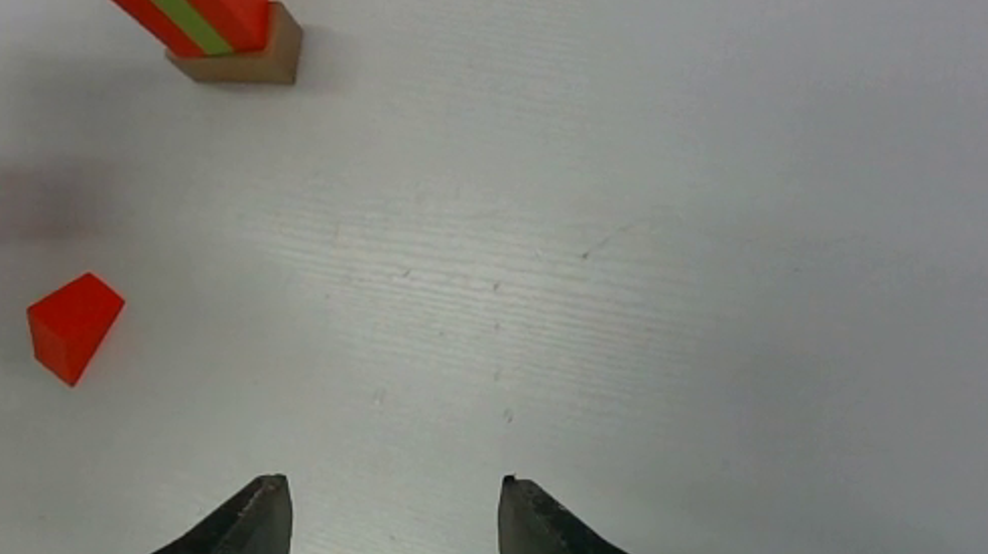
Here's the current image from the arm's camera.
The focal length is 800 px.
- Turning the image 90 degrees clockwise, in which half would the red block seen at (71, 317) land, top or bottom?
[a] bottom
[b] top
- b
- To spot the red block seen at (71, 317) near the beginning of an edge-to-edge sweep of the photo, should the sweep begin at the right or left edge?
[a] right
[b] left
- b
